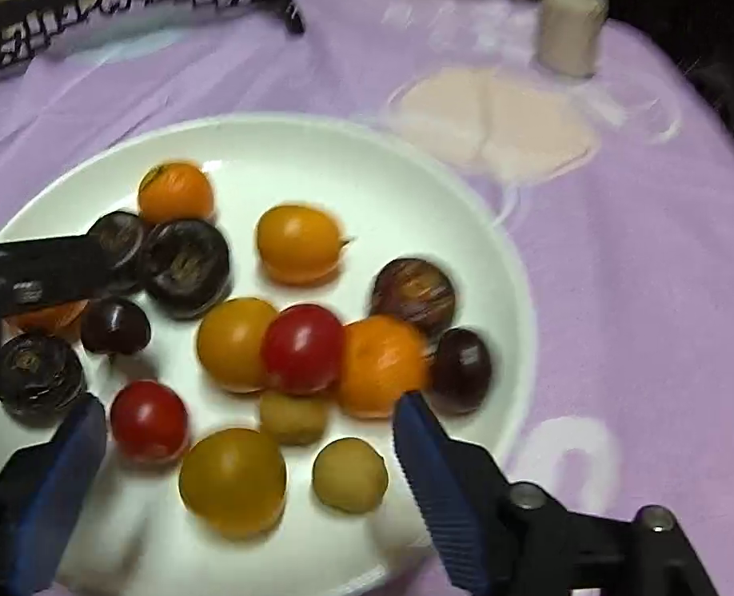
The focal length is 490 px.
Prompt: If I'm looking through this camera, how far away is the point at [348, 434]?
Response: about 184 millimeters

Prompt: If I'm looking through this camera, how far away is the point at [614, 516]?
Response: about 168 millimeters

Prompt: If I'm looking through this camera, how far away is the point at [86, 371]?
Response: about 190 millimeters

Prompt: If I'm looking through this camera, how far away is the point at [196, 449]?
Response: about 142 millimeters

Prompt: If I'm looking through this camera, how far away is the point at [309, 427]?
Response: about 167 millimeters

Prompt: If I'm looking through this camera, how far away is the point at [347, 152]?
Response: about 263 millimeters

